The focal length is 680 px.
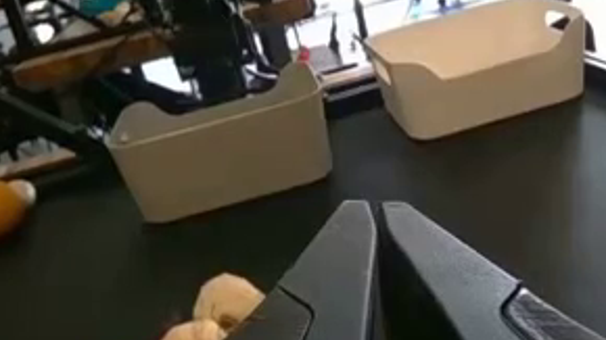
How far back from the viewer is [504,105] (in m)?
0.630

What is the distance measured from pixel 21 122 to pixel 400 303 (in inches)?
27.68

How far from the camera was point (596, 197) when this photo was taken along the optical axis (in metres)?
0.466

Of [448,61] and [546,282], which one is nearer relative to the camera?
[546,282]

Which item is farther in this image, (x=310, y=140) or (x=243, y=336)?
(x=310, y=140)

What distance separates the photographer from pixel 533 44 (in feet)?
2.415

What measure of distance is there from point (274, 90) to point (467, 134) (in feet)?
0.653

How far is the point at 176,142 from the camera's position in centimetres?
57.0

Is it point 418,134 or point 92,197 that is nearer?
point 418,134

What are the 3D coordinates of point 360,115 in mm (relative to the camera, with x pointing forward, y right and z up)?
(748, 64, 60)

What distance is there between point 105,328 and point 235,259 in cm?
10.2

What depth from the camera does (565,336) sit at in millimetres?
65

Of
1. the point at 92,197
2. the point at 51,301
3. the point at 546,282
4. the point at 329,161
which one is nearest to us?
the point at 546,282

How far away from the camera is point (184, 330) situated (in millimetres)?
380

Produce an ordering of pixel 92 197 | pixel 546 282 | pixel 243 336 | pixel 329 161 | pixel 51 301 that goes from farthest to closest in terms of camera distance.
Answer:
pixel 92 197 → pixel 329 161 → pixel 51 301 → pixel 546 282 → pixel 243 336

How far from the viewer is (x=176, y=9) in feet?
2.159

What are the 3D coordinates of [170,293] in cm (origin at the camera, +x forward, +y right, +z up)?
(49.4, -9.4, -8.7)

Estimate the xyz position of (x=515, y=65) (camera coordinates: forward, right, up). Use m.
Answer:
(0.617, 0.196, 0.096)

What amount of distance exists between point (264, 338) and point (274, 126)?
1.690 feet

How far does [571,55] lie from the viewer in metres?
0.624

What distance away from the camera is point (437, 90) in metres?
0.615

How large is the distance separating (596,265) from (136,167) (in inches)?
14.29

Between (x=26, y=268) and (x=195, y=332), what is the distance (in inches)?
11.13
